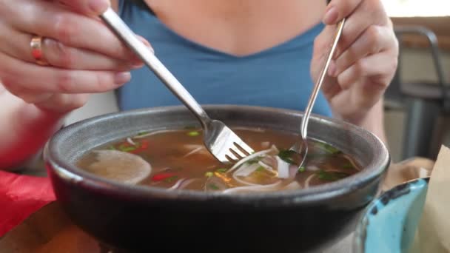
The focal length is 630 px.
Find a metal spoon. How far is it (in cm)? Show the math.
Pixel: (317, 87)
Endpoints: (299, 169), (342, 19)
Apparent size = √((342 - 299)² + (169 - 19)²) = 156 px
True size ≈ 10.8 cm
Depth = focal length × true size / apparent size = 630 × 10.8 / 156 = 43.6 cm
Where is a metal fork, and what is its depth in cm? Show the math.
Pixel: (209, 126)
Endpoints: (106, 11), (239, 159)
Apparent size = √((239 - 106)² + (159 - 11)²) = 199 px
True size ≈ 13.5 cm
Depth = focal length × true size / apparent size = 630 × 13.5 / 199 = 42.7 cm
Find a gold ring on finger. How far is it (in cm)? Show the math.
Pixel: (38, 50)
Endpoints: (34, 35), (41, 65)
Apparent size = √((41 - 34)² + (65 - 35)²) = 31 px
True size ≈ 1.9 cm
Depth = focal length × true size / apparent size = 630 × 1.9 / 31 = 38.6 cm
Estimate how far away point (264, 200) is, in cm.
29.1
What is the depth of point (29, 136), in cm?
52.1
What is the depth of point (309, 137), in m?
0.450
